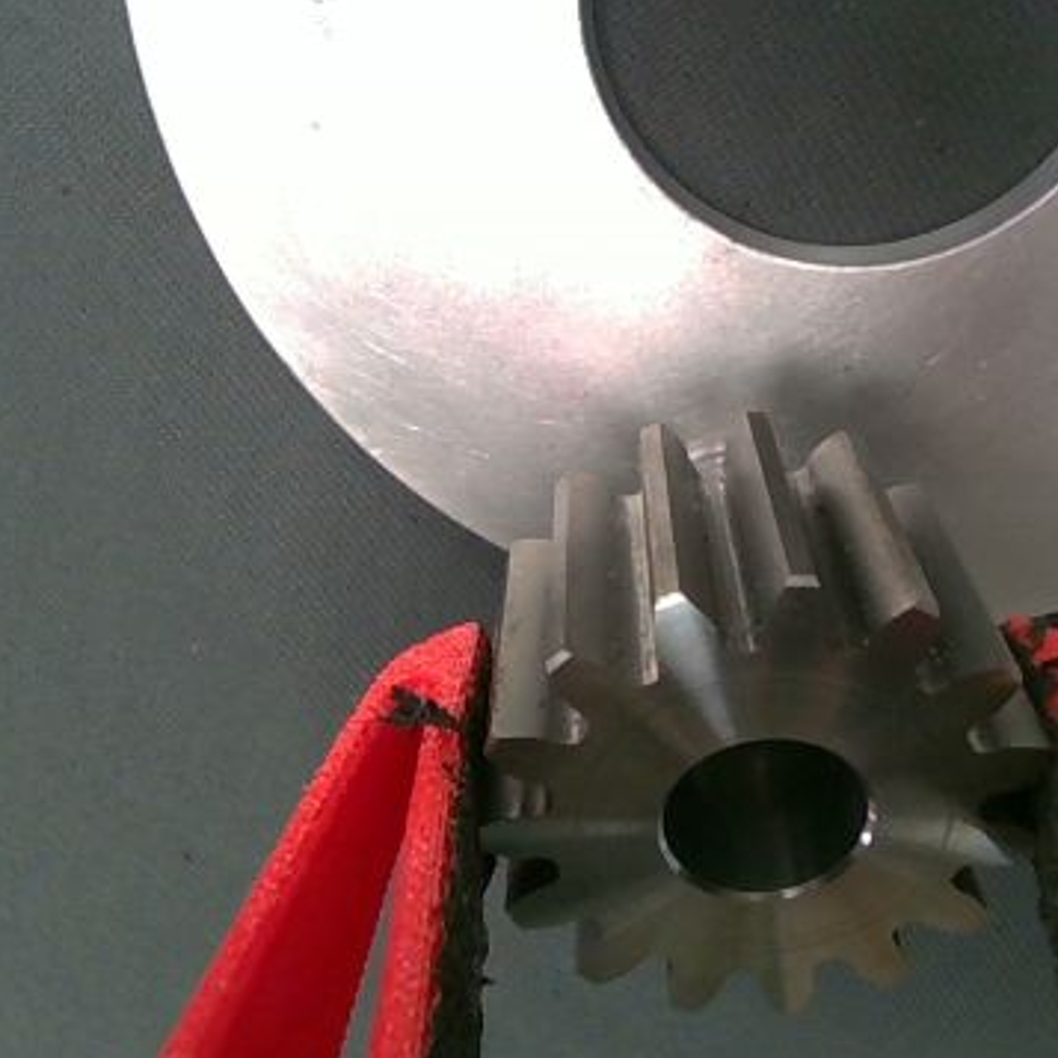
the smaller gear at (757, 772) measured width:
39 mm
